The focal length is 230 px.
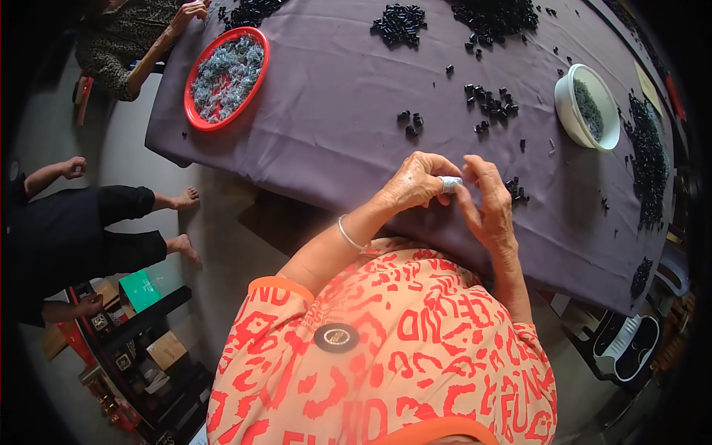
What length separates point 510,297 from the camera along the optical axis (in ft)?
0.890

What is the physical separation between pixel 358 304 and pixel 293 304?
3.04 inches

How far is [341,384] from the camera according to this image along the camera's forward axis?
150 millimetres

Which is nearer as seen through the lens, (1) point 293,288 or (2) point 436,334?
(2) point 436,334

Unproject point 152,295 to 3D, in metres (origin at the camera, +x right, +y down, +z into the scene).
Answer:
(-1.561, 0.522, 1.203)

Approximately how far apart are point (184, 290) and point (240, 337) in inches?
57.87

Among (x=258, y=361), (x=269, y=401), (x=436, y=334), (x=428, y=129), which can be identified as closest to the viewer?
(x=269, y=401)

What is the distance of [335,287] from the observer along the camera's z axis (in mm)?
255

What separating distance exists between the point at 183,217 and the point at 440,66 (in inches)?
53.73

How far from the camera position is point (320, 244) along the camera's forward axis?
28.8 cm

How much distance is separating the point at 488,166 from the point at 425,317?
197 mm

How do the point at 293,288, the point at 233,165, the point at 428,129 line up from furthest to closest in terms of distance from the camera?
the point at 233,165 > the point at 428,129 > the point at 293,288

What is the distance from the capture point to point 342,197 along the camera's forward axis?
1.234ft

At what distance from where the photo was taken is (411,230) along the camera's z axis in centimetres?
35.4

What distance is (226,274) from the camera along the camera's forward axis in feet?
3.778

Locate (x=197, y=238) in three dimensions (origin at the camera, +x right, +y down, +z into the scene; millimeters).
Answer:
(-876, 56, 1071)

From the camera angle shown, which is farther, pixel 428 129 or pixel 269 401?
pixel 428 129

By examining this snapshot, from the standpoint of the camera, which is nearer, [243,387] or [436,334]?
[243,387]

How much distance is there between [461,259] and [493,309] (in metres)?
0.158

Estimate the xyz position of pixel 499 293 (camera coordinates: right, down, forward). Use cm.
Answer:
(22.8, 9.9, 28.9)

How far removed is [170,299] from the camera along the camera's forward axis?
124.4 cm

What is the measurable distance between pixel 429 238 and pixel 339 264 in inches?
6.04

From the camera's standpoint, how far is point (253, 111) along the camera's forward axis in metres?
0.361
